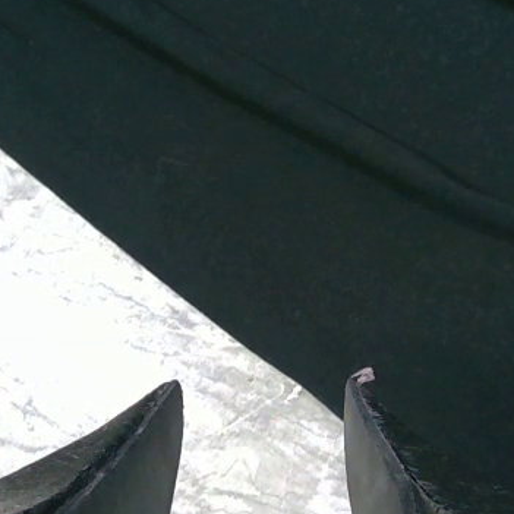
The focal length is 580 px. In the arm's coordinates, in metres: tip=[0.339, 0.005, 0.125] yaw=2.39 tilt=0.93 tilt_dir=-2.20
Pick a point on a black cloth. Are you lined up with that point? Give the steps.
Black cloth: pixel (426, 182)
Spot straight below the gripper: (312, 378)
Error right in the image ≈ 0.051 m
Error up in the image ≈ 0.087 m
Image right, in the arm's axes = (cos(yaw), sin(yaw)) = (cos(2.39), sin(2.39)) = (-0.731, 0.683)
Image up, in the arm's axes = (-sin(yaw), cos(yaw)) = (-0.683, -0.731)
Move = error right · image right + error up · image up = 0.051 · (-0.731, 0.683) + 0.087 · (-0.683, -0.731) = (-0.097, -0.029) m
New position = tip + move = (0.339, 0.005) + (-0.097, -0.029) = (0.242, -0.024) m
Distance to move = √((-0.097)² + (-0.029)²) = 0.101 m
Lined up (within 0.02 m)? 0.101 ≥ 0.02, so no
